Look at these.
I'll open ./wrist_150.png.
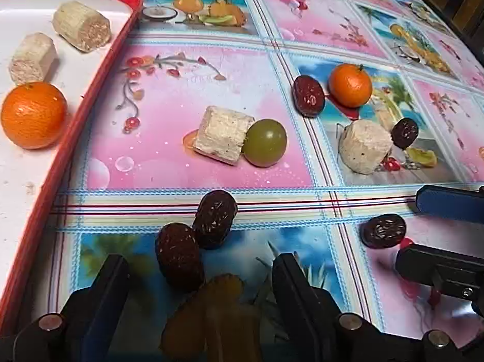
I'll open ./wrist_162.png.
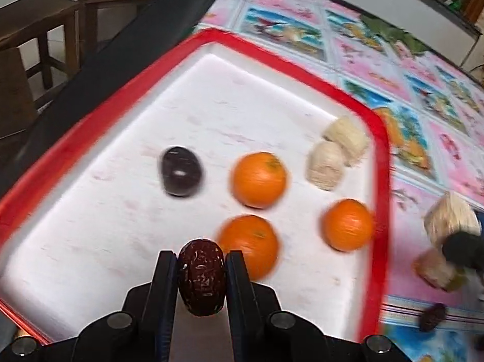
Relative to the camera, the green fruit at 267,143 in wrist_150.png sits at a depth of 16 cm.
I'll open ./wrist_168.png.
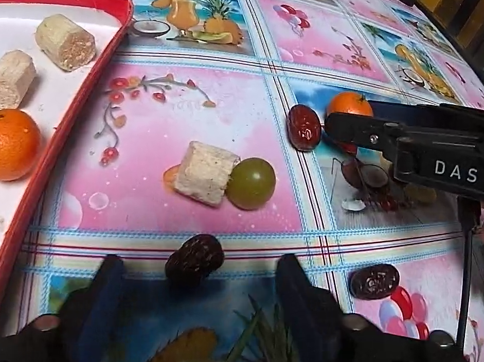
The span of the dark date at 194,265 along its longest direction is 3 cm.
